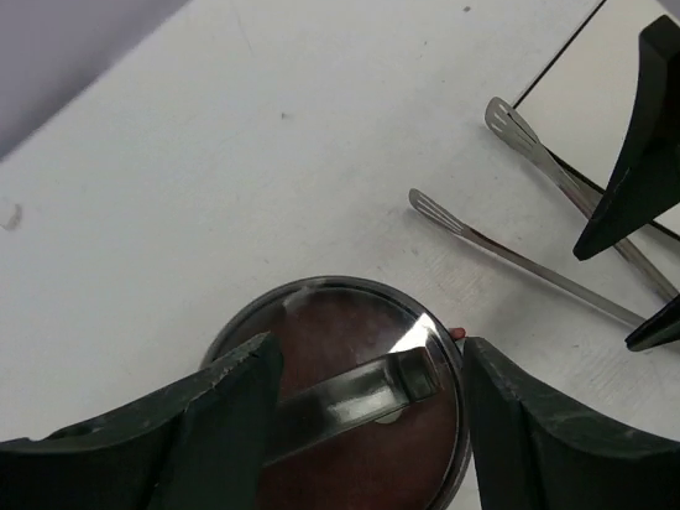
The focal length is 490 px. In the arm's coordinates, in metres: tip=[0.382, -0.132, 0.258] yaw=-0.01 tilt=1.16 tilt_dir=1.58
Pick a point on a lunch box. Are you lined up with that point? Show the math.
Lunch box: pixel (359, 487)
Where the gripper would land, going straight down: (382, 372)
Error right in the image ≈ -0.012 m
Error up in the image ≈ -0.052 m
Image right, in the arm's axes = (cos(yaw), sin(yaw)) = (cos(-0.01), sin(-0.01)) = (1.000, -0.010)
Image up, in the arm's axes = (-sin(yaw), cos(yaw)) = (0.010, 1.000)
Move = error right × image right + error up × image up = -0.012 × (1.000, -0.010) + (-0.052) × (0.010, 1.000) = (-0.013, -0.052) m
Target = tip + move = (0.382, -0.132) + (-0.013, -0.052) = (0.369, -0.184) m
Distance to move = √((-0.013)² + (-0.052)²) = 0.054 m
Lined up (within 0.02 m)? 0.054 ≥ 0.02, so no
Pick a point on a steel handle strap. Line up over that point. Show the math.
Steel handle strap: pixel (352, 397)
Where the gripper would land, going straight down: (382, 372)
Error right in the image ≈ -0.013 m
Error up in the image ≈ -0.012 m
Image right, in the arm's axes = (cos(yaw), sin(yaw)) = (cos(-0.01), sin(-0.01)) = (1.000, -0.010)
Image up, in the arm's axes = (-sin(yaw), cos(yaw)) = (0.010, 1.000)
Move = error right × image right + error up × image up = -0.013 × (1.000, -0.010) + (-0.012) × (0.010, 1.000) = (-0.013, -0.012) m
Target = tip + move = (0.382, -0.132) + (-0.013, -0.012) = (0.369, -0.144) m
Distance to move = √((-0.013)² + (-0.012)²) = 0.018 m
Lined up to begin with (within 0.02 m)? 0.018 < 0.02, so yes
